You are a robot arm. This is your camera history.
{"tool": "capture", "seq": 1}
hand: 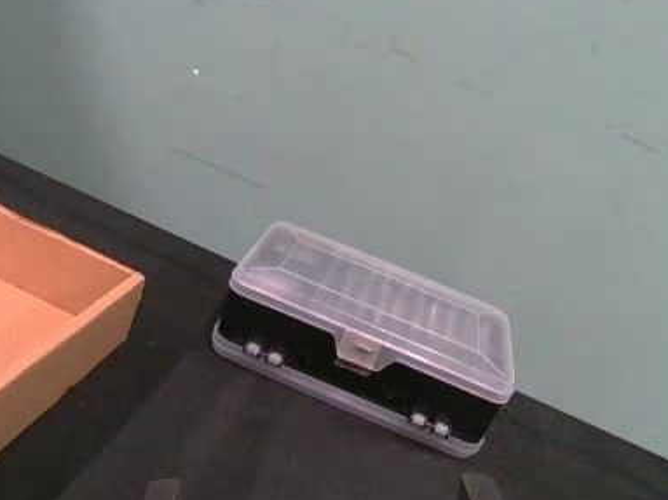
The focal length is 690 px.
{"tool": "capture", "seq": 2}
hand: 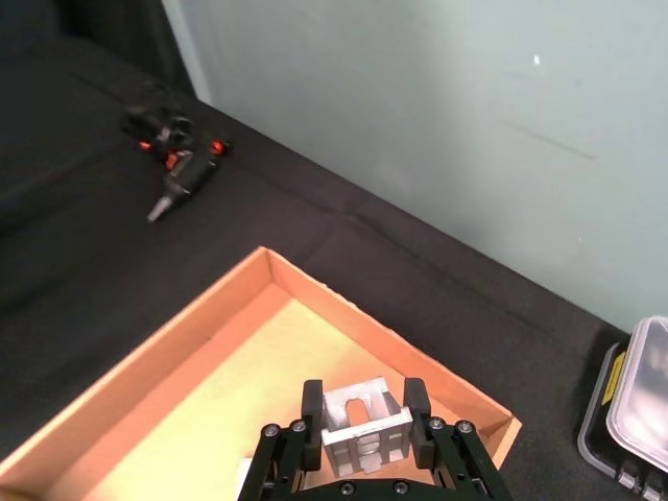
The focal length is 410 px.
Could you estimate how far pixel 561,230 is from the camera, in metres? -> 0.588 m
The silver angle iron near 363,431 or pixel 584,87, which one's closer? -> the silver angle iron near 363,431
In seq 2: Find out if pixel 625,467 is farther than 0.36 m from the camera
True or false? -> false
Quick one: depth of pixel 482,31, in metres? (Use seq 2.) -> 0.491 m
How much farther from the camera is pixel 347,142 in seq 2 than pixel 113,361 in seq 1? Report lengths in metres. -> 0.455 m
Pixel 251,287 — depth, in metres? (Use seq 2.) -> 0.309 m
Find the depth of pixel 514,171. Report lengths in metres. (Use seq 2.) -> 0.579 m
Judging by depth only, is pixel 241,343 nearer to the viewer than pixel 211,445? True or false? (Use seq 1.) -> false
